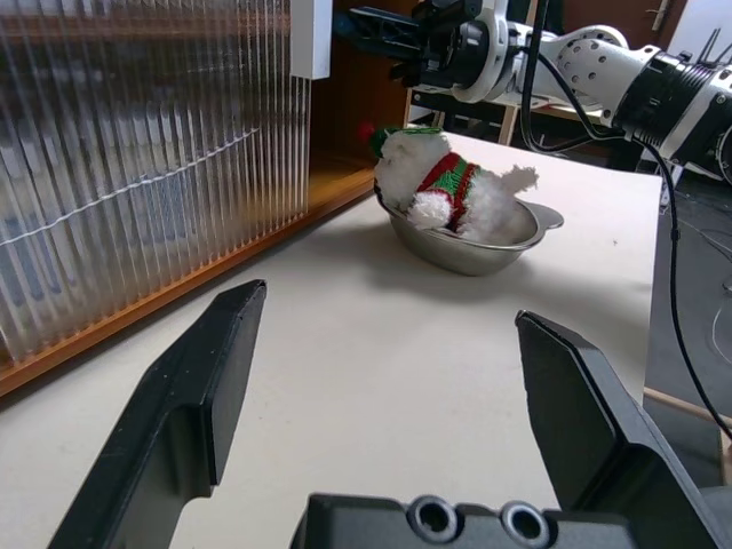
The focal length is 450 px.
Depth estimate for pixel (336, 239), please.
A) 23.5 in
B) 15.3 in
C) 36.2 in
B
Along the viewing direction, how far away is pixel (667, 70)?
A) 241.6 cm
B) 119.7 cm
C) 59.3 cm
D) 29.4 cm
D
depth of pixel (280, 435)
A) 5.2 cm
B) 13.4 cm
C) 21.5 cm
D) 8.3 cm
C
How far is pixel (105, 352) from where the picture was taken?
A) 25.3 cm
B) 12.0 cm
A
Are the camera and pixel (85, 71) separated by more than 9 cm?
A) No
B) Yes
B
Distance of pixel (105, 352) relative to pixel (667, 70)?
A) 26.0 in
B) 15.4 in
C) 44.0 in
B
